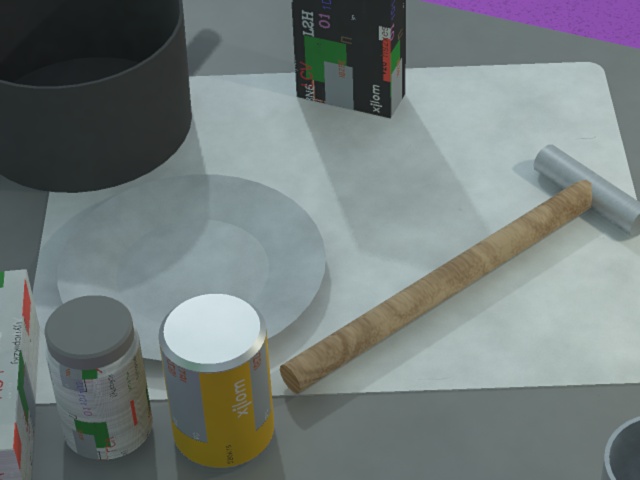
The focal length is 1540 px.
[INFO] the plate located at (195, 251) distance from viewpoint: 1.3 meters.
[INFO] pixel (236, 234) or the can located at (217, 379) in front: The can located at (217, 379).
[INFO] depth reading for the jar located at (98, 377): 1.0 meters.
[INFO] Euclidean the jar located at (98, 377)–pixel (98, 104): 0.3 meters.
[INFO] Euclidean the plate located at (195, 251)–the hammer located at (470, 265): 0.2 meters.
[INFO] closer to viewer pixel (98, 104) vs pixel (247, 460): Pixel (247, 460).
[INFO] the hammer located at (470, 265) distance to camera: 1.2 meters.
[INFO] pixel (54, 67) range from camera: 1.5 meters.
